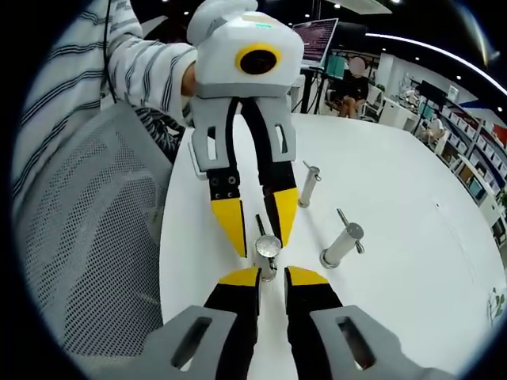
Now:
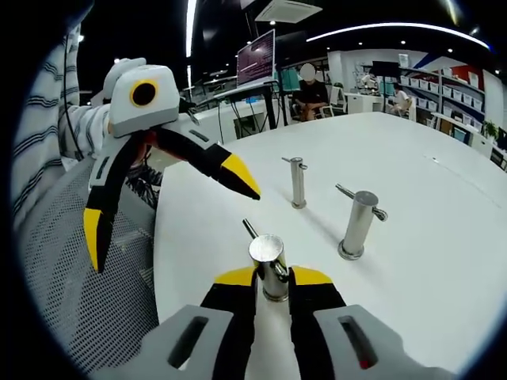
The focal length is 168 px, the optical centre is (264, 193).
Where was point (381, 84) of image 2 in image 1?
[422, 104]
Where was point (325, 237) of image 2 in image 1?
[314, 240]
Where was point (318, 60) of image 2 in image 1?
[370, 56]
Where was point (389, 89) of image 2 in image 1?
[428, 112]
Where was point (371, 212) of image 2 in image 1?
[354, 242]
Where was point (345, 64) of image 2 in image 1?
[395, 70]
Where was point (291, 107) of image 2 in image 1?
[328, 91]
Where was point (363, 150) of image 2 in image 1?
[378, 170]
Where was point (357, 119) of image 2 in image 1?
[386, 133]
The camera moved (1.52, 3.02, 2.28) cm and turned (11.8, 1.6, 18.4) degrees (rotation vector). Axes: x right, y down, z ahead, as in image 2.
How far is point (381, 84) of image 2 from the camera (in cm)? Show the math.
In image 1: (422, 104)
Lens distortion: too large to triangulate
Depth by eye ≈ 232.8 cm
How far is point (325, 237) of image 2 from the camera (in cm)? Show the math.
In image 1: (314, 240)
Lens distortion: small
Without the rotation = (314, 240) rotated by (-11.8, -1.6, -18.4) degrees = (331, 259)
Shift in y = 259 - 237 = 22 px
Pixels from centre = 259 - 193 = 66 px
Depth = (focal length × move down - pixels from centre × move ahead) / shift = (168 × 3.02 - 66 × 2.28) / 22 = (507.36 - 150.48) / 22 = 356.88 / 22 = 16.2 cm
